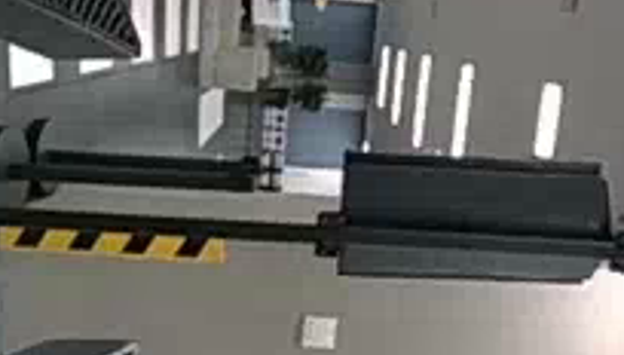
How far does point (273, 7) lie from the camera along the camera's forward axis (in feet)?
30.463

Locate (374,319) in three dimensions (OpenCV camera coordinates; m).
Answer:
(0.239, 0.538, 2.473)

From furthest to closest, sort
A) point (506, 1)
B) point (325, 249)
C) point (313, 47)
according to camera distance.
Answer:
point (313, 47)
point (506, 1)
point (325, 249)

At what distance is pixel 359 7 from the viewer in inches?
454.60

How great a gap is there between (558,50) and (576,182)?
2863 millimetres

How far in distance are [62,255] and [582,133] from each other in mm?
2903

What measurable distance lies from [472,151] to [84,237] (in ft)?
14.183

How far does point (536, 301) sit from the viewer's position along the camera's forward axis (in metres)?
2.461

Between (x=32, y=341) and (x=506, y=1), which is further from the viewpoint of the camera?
(x=506, y=1)

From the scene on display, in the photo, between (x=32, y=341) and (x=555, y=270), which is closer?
(x=555, y=270)

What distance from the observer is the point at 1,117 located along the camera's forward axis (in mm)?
2399

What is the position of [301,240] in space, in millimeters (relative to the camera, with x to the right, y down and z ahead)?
(-23, 155, 1631)

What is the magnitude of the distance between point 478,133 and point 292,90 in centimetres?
613.1

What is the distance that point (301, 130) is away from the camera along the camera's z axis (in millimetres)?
12075

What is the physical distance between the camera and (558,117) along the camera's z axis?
418.2 centimetres

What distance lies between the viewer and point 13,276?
2.429 metres

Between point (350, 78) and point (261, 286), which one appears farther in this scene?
point (350, 78)

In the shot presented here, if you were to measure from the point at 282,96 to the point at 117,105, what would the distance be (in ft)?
25.984

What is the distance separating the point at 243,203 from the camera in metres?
2.890

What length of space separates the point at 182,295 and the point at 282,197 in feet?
2.426

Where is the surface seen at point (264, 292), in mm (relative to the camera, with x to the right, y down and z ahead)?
(-170, 424, 2447)

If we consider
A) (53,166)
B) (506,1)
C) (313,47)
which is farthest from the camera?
(313,47)

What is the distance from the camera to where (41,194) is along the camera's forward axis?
2730 millimetres
